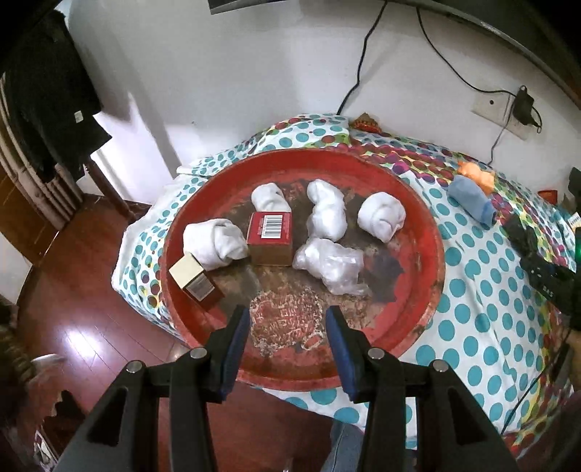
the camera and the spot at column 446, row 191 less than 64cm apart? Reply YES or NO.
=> YES.
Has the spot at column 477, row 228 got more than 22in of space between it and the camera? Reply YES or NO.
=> NO.
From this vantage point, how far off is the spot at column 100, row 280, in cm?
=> 101.1cm.
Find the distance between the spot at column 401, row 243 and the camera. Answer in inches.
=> 9.9in.
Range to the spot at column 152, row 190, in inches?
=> 40.1in.
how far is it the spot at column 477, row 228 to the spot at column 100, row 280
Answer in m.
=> 1.653m.
